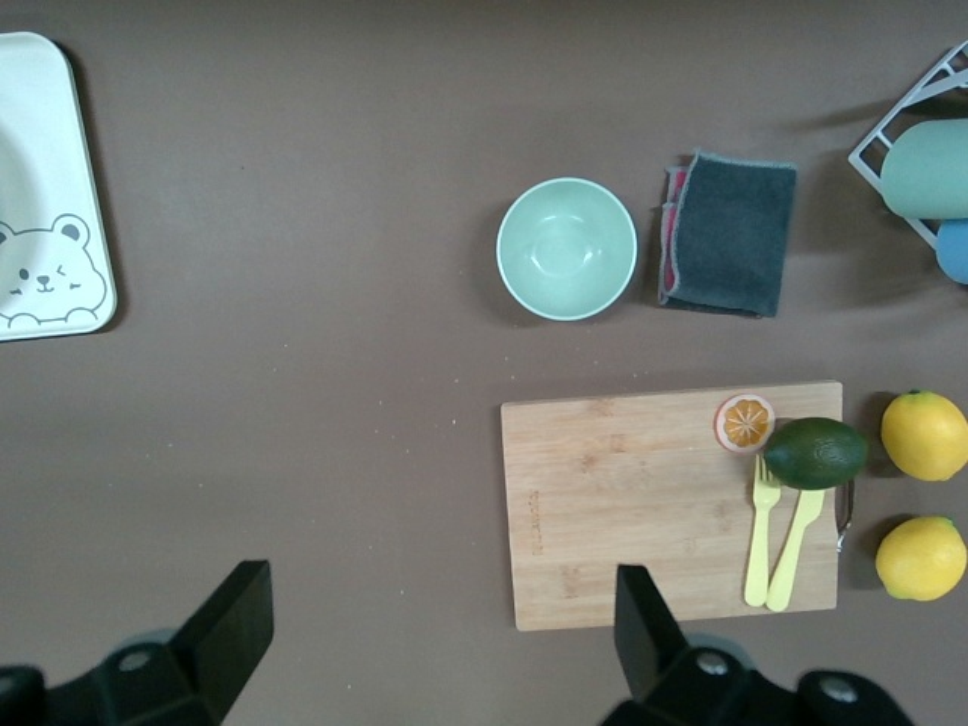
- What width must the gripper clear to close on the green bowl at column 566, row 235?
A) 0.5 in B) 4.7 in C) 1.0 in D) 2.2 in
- B)
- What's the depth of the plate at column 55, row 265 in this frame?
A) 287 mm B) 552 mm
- B)
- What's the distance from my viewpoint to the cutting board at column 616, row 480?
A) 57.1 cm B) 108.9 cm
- A)
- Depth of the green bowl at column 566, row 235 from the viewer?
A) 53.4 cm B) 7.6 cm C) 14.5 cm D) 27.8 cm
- A)
